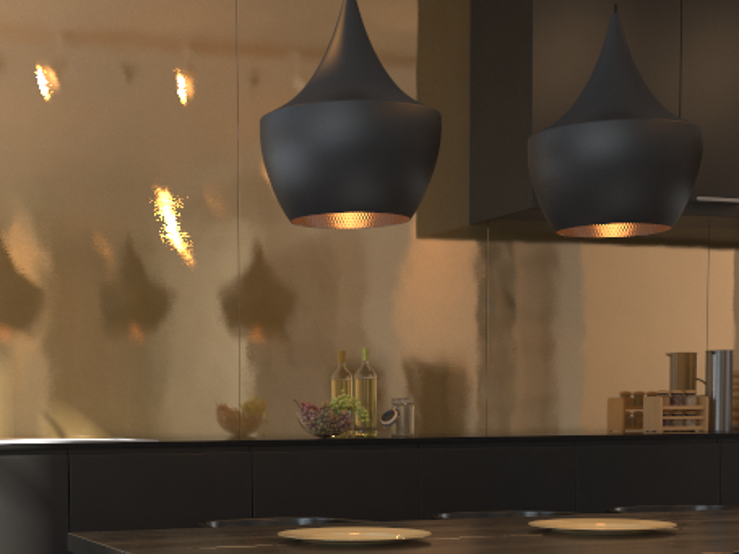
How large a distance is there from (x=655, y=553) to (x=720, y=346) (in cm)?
359

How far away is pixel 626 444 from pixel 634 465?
84 mm

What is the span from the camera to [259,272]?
220 inches

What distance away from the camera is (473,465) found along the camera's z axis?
5120 millimetres

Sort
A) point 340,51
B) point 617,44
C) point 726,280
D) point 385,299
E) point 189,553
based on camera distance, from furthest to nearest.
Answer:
point 726,280 > point 385,299 > point 617,44 > point 340,51 > point 189,553

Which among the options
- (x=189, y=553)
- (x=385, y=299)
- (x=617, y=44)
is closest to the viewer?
(x=189, y=553)

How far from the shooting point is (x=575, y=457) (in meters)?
5.29

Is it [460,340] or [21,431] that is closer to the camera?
[21,431]

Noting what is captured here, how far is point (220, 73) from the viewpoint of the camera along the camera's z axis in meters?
5.60

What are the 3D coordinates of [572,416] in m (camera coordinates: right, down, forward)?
(0.85, 0.59, 6.12)

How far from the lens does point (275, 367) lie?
5.59 metres

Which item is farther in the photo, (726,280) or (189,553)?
(726,280)

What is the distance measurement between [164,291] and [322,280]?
65 centimetres

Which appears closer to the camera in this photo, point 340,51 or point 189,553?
point 189,553

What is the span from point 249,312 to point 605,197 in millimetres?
2325

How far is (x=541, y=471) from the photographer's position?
523 centimetres

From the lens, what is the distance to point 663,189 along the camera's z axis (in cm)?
350

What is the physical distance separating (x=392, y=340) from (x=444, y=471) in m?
0.87

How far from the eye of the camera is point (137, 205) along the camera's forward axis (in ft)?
17.8

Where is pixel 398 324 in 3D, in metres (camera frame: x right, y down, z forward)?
(0.12, 0.19, 5.82)

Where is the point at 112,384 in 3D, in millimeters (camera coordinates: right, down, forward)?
(-953, 390, 5311)

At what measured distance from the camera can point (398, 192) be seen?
324 cm

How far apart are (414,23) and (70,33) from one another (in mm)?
1397
